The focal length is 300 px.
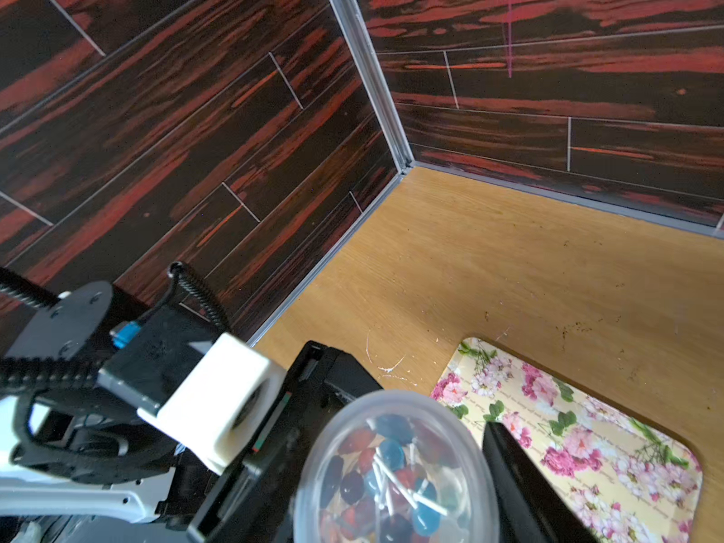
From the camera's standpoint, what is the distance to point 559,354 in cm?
41.7

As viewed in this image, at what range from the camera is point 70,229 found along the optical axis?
0.533 meters

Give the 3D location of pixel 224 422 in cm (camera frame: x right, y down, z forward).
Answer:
(-4.2, 4.4, 10.0)

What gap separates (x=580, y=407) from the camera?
0.370 meters

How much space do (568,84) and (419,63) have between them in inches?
11.64

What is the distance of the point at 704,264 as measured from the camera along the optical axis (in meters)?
0.388

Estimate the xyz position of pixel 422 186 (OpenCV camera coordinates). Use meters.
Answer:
(0.160, -0.205, 0.770)

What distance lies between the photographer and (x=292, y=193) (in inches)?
29.06

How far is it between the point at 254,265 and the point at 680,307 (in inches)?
30.82

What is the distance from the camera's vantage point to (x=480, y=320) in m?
0.502

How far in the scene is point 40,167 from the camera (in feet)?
1.599

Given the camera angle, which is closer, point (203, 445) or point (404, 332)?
point (203, 445)

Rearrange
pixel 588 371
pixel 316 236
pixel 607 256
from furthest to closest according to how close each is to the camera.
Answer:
pixel 316 236 > pixel 607 256 > pixel 588 371

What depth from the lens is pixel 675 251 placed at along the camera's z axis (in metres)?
0.414

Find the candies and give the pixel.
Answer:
(392, 475)

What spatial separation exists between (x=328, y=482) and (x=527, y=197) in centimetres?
65.0

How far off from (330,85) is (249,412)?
0.730m

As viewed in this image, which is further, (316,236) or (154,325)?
(316,236)
